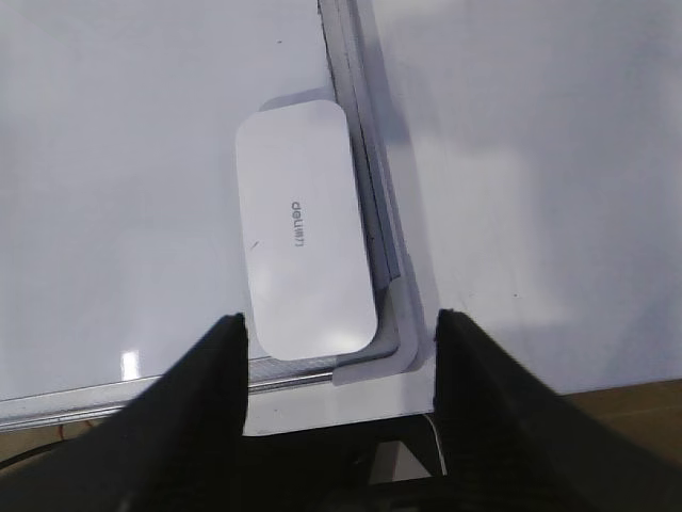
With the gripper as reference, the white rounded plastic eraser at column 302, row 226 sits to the left.
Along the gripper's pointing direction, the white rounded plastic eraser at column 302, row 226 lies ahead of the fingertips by 13.7 cm.
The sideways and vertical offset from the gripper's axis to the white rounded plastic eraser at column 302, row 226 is 1.5 cm to the left and 2.9 cm down.
